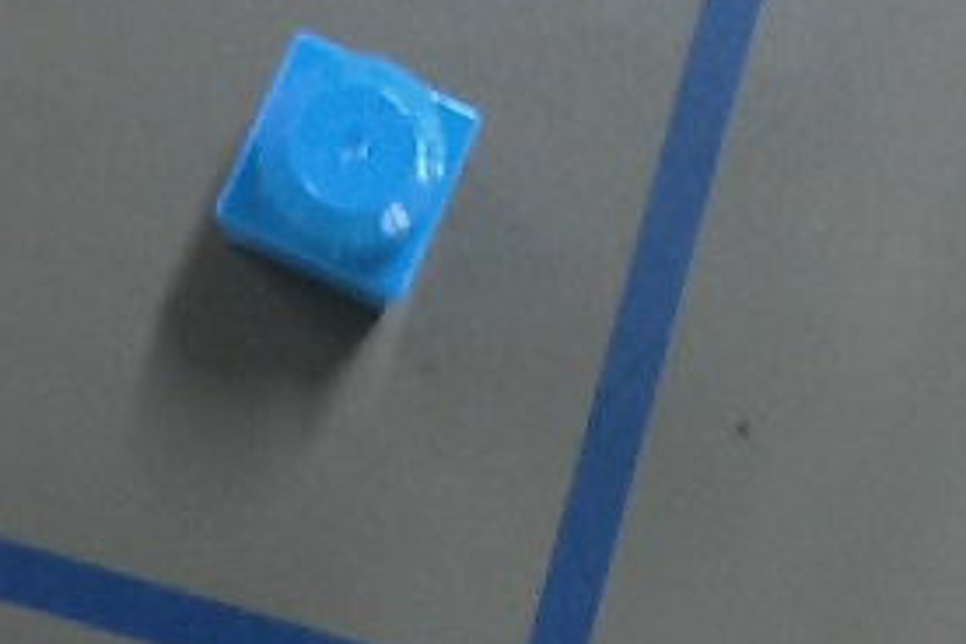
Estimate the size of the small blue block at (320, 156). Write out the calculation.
Real size ≈ 3.0 cm
Edge pixels: (252, 126), (443, 212)
Apparent size = √((443 - 252)² + (212 - 126)²) = 209 px
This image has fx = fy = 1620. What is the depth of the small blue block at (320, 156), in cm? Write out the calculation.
Distance = focal length × real size / apparent size = 1620 × 3.0 / 209 = 23.3 cm
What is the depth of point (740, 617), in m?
0.274
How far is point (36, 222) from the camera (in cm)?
27.8
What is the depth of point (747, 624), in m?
0.274
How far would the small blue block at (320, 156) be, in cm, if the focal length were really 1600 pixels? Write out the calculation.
Distance = focal length × real size / apparent size = 1600 × 3.0 / 209 = 23.0 cm
